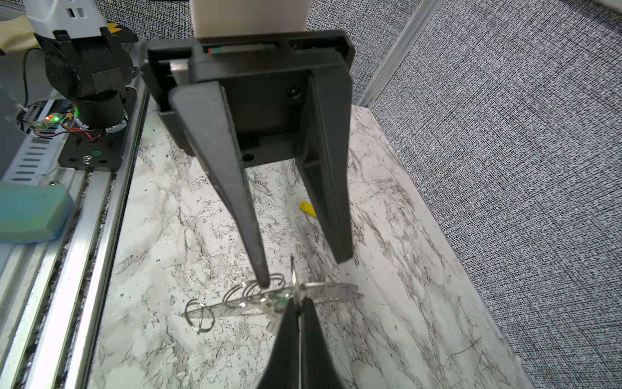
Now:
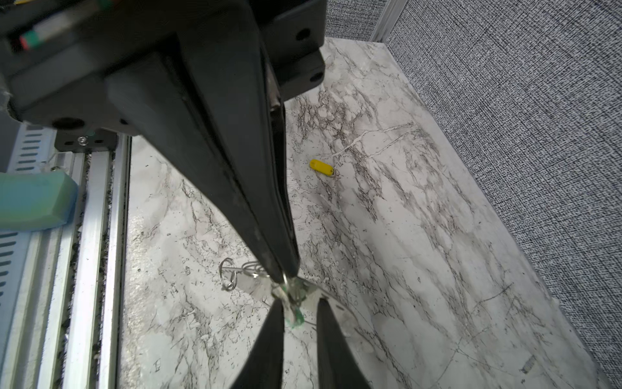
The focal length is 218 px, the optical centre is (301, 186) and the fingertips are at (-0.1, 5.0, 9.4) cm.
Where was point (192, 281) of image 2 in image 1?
[176, 311]
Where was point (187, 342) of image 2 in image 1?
[161, 379]
